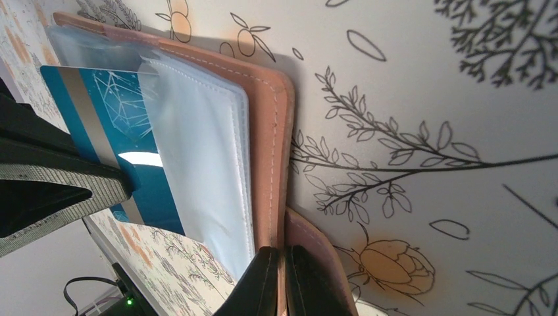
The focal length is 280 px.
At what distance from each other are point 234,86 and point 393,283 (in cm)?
6.4

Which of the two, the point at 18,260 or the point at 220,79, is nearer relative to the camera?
the point at 220,79

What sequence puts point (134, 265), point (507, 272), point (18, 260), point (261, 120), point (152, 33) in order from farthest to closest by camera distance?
1. point (18, 260)
2. point (134, 265)
3. point (152, 33)
4. point (261, 120)
5. point (507, 272)

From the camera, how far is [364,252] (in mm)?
74

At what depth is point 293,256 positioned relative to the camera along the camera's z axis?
0.082m

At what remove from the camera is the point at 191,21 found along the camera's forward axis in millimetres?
83

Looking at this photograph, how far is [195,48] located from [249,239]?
0.065 metres

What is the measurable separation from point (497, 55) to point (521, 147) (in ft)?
0.047

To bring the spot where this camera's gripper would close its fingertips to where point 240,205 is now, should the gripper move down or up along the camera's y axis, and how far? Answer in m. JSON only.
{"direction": "up", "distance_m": 0.019}

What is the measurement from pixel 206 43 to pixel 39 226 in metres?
0.122

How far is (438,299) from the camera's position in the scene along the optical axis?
0.210ft

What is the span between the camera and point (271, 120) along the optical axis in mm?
69

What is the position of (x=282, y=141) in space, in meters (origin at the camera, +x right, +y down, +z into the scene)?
(0.001, -0.005, 0.071)

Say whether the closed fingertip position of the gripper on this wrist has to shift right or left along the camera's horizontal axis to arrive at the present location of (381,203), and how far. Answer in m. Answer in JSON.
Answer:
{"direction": "right", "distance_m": 0.021}

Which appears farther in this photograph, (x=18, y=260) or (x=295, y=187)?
(x=18, y=260)

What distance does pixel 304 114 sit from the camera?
69 mm

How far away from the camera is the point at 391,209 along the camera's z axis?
6.3 centimetres

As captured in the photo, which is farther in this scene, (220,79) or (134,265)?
(134,265)

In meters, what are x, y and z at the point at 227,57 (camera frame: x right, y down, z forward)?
(-0.014, -0.028, 0.077)

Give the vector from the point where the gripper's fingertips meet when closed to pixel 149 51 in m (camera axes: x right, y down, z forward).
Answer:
(-0.047, -0.072, 0.001)

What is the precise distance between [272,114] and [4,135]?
129mm

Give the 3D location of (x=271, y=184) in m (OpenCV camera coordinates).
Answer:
(-0.002, 0.007, 0.080)

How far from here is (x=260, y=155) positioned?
0.255ft

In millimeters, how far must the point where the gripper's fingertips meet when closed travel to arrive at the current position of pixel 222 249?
37

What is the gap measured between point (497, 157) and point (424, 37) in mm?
22

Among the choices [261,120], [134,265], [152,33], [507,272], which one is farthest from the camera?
[134,265]

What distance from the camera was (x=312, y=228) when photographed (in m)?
0.082
